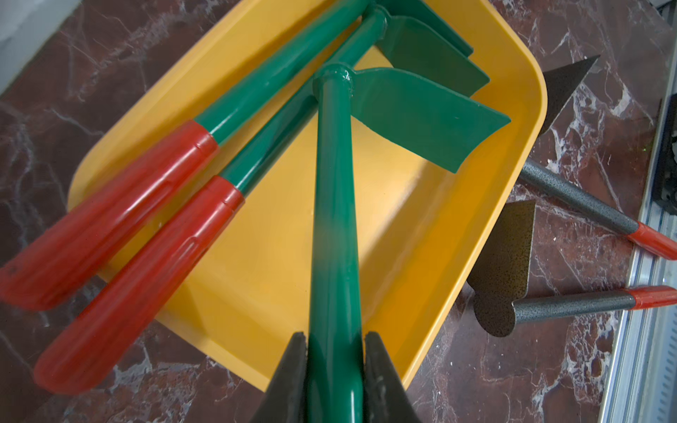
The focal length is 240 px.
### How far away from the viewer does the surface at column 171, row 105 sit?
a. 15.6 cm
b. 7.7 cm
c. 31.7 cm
a

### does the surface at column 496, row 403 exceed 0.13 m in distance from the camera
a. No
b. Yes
b

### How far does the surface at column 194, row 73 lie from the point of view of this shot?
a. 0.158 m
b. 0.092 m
a

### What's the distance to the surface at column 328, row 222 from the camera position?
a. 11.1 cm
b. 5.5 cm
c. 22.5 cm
a

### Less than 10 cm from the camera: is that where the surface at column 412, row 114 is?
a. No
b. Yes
a

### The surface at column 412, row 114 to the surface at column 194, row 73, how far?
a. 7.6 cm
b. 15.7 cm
b

